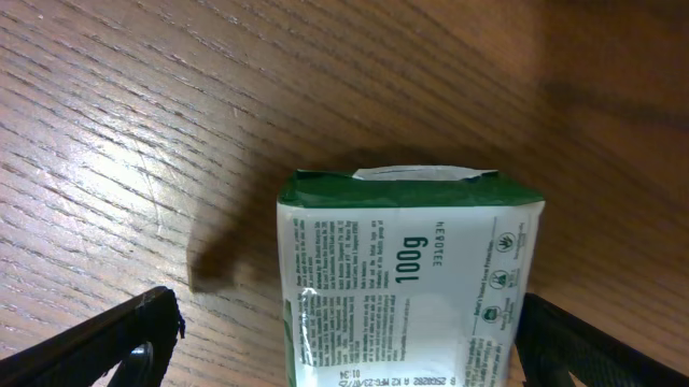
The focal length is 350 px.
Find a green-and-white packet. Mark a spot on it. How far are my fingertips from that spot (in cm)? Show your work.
Where the fingertips would meet: at (340, 320), depth ≈ 9.5 cm
Green-and-white packet: at (407, 238), depth ≈ 6.9 cm
Ahead = object depth − fingertip depth = 6.9 − 9.5 = -2.6 cm
Right of the fingertips ≈ 1.3 cm
Down from the fingertips ≈ -2.6 cm
Distance = √(ahead² + right² + down²) = √((-2.6)² + 1.3² + (-2.6)²) = 3.9 cm
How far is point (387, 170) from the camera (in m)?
0.09
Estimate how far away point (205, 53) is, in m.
0.09
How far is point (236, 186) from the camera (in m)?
0.10
